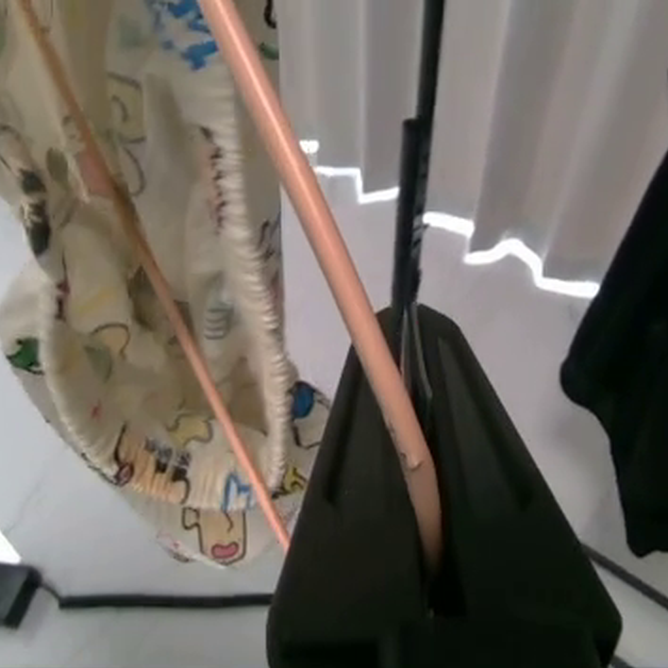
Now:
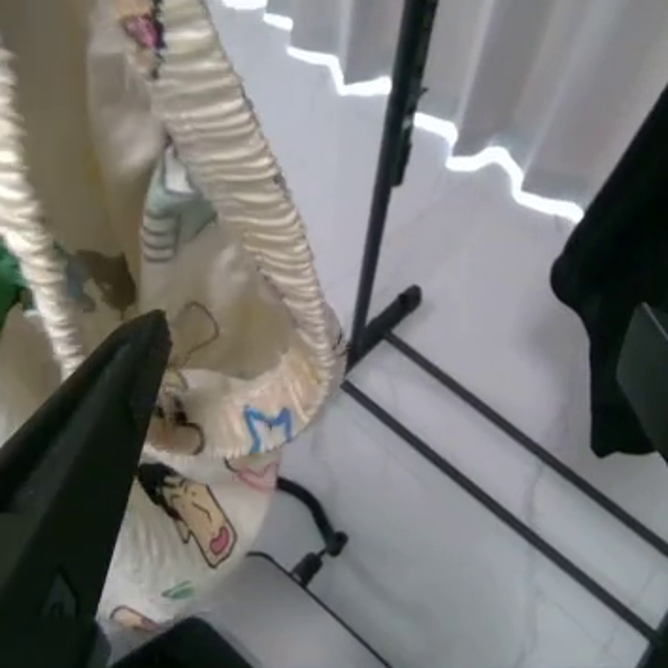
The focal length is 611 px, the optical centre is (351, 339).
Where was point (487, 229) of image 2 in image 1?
[510, 320]
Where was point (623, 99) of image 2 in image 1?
[628, 190]
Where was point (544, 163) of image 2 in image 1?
[560, 251]
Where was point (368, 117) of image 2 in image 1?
[383, 222]
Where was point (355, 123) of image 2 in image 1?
[374, 227]
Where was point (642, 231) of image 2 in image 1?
[653, 332]
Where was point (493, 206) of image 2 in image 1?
[516, 293]
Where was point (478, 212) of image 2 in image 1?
[499, 304]
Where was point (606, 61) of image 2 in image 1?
[607, 158]
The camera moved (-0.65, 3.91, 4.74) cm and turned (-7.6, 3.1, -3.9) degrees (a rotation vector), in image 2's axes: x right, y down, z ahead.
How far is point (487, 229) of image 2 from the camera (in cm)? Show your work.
Match in image 1: (510, 320)
Lens distortion: small
Without the rotation = (510, 320) rotated by (7.6, -3.1, 3.9) degrees = (480, 249)
Parallax in y = 249 - 229 = 20 px
Pixels from centre = 249 - 339 = -90 px
Depth = (focal length * move down - pixels from centre * move ahead) / parallax = (611 * 3.91 - (-90) * 4.74) / 20 = (2389.01 - (-426.6)) / 20 = 2815.61 / 20 = 140.8 cm
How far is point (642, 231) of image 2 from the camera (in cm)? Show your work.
Match in image 1: (653, 332)
Lens distortion: small
Without the rotation = (653, 332) rotated by (7.6, -3.1, 3.9) degrees = (618, 271)
Parallax in y = 271 - 231 = 40 px
Pixels from centre = 271 - 339 = -68 px
Depth = (focal length * move down - pixels from centre * move ahead) / parallax = (611 * 3.91 - (-68) * 4.74) / 40 = (2389.01 - (-322.32)) / 40 = 2711.33 / 40 = 67.8 cm
